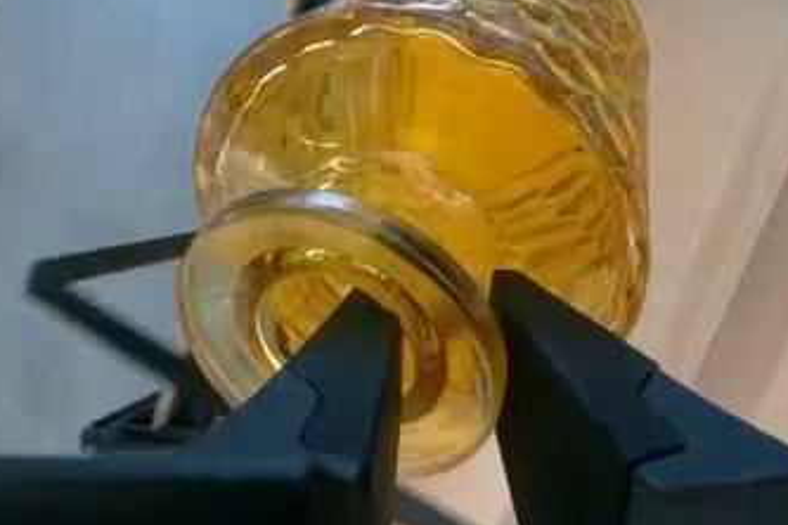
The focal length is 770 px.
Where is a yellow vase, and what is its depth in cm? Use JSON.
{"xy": [422, 150], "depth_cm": 11.0}
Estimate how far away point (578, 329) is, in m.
0.084
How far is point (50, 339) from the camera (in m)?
1.570
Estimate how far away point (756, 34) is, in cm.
27.9
